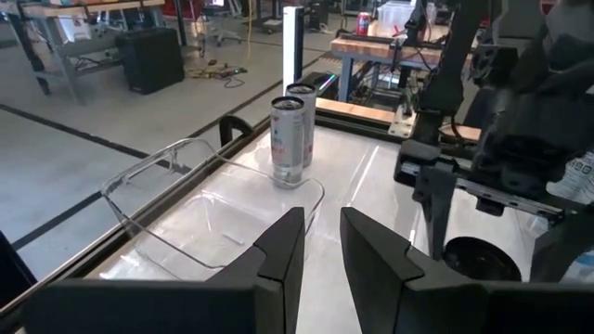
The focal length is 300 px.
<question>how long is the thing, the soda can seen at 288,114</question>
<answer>14.8cm</answer>
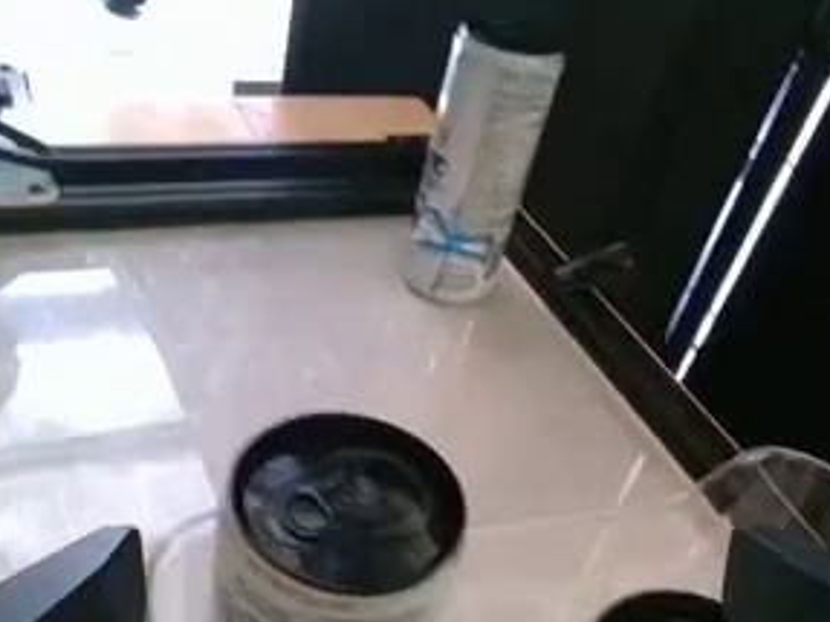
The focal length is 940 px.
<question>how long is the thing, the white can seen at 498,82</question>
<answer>14.9cm</answer>
